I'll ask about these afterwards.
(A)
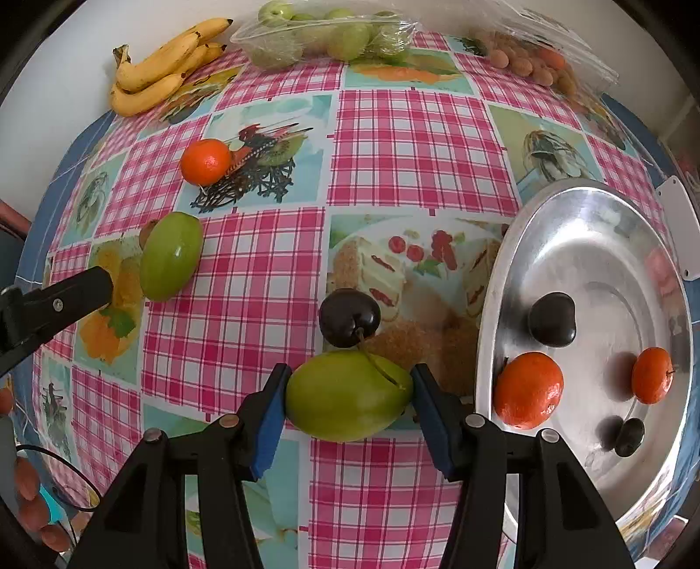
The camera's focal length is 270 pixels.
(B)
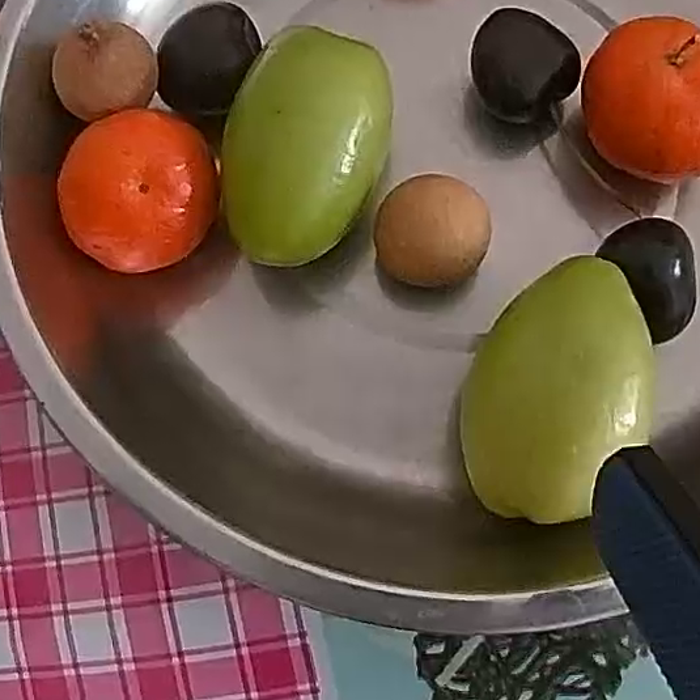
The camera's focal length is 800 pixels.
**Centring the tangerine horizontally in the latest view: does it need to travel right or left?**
right

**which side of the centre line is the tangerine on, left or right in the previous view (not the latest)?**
right

